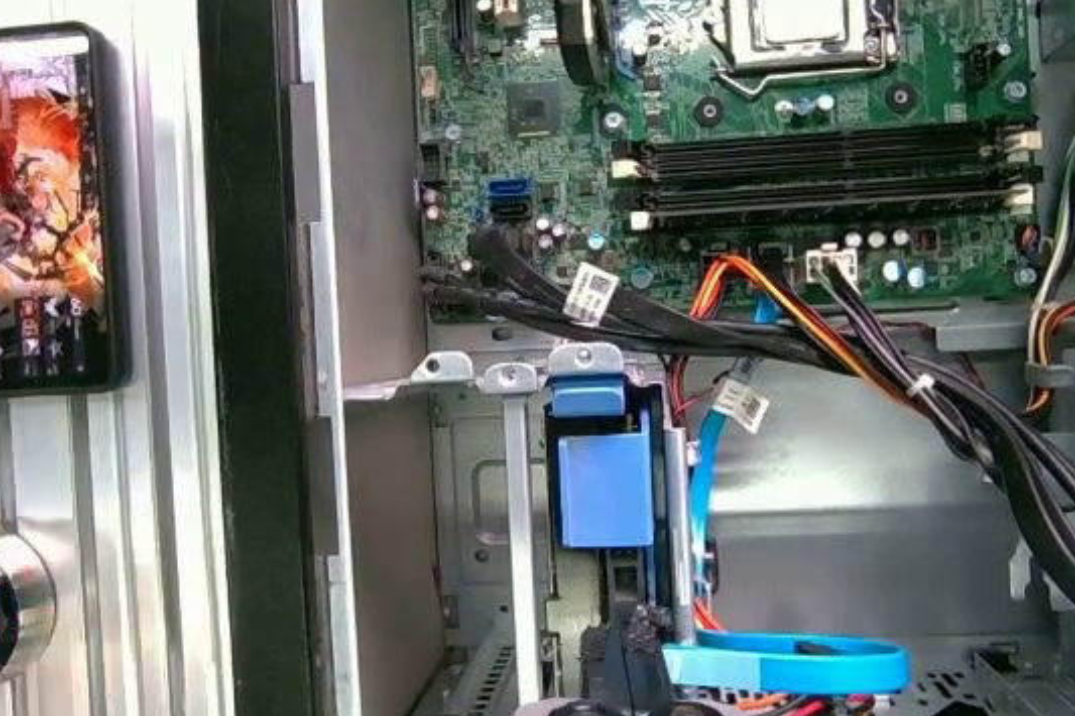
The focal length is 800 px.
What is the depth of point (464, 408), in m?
0.347
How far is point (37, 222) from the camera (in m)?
0.359
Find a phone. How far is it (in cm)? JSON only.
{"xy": [29, 206], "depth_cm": 35.9}
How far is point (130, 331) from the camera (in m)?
0.367
